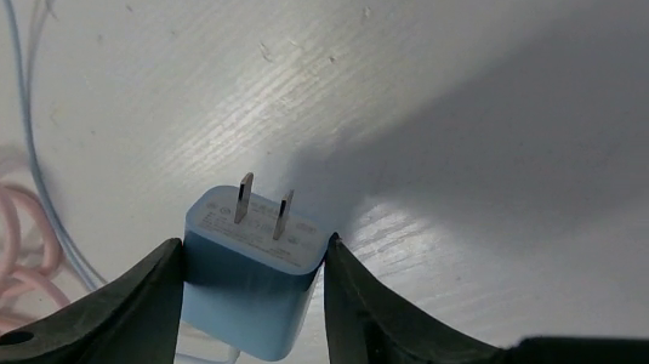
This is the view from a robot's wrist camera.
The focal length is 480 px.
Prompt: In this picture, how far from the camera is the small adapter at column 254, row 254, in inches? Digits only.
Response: 5.4

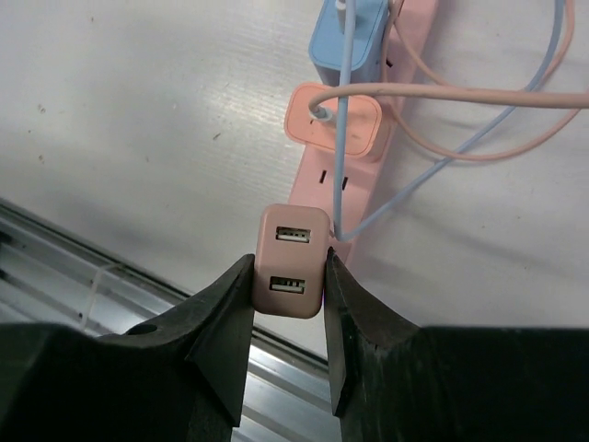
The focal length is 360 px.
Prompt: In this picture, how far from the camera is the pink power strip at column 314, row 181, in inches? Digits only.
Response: 8.1

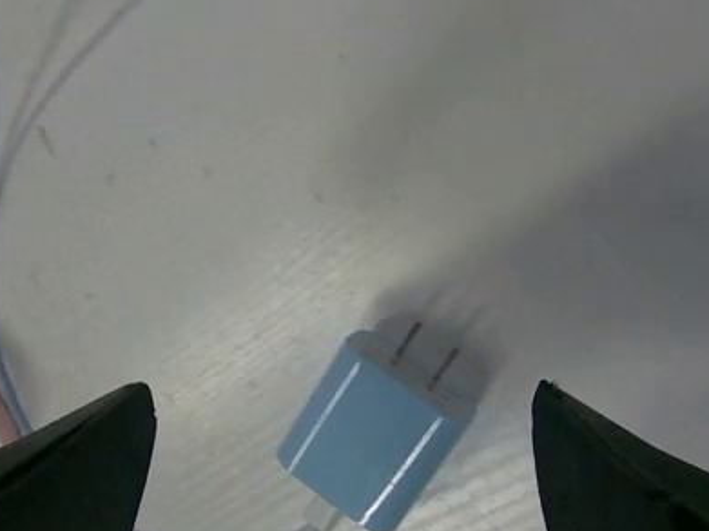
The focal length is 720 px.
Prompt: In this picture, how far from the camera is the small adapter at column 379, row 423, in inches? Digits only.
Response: 7.6

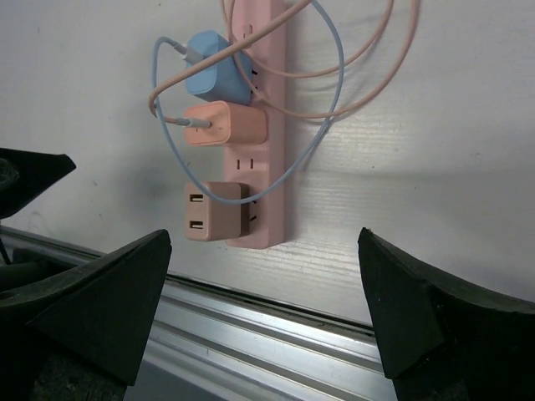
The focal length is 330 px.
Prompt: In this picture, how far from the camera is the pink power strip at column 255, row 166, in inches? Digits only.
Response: 9.6

